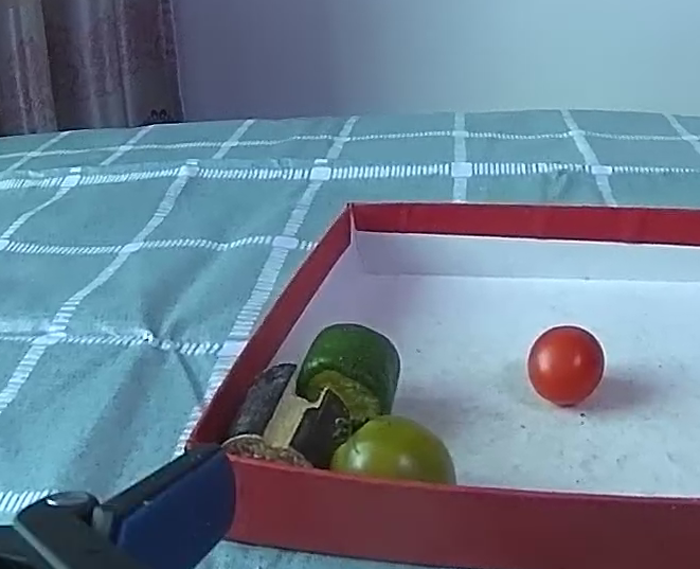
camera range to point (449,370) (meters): 0.290
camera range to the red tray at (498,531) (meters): 0.188
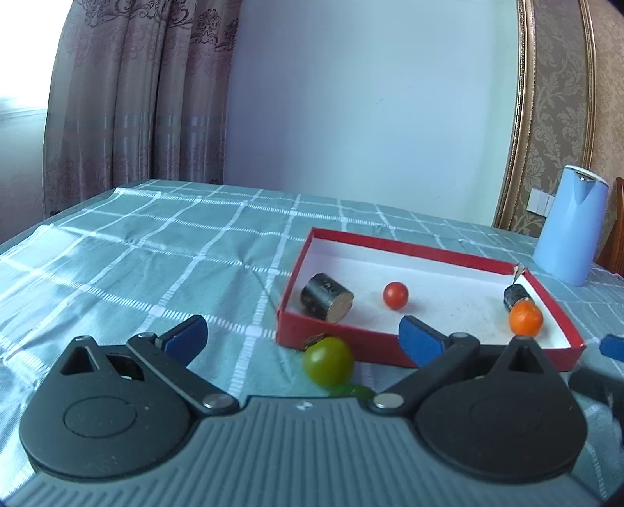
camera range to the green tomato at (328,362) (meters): 0.171
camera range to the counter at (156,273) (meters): 0.278
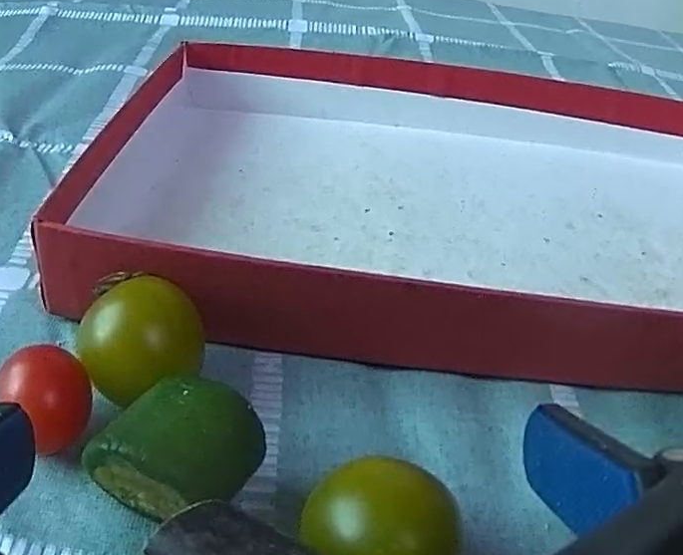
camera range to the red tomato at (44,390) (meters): 0.168
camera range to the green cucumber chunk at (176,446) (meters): 0.153
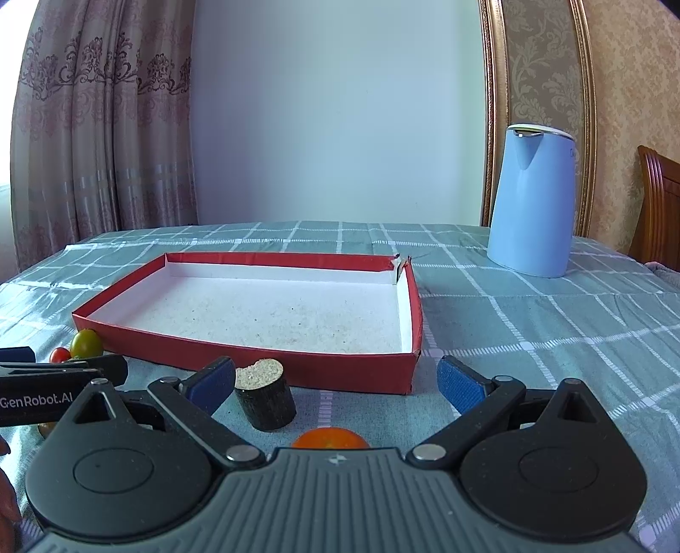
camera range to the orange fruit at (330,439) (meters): 0.137
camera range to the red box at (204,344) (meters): 0.209
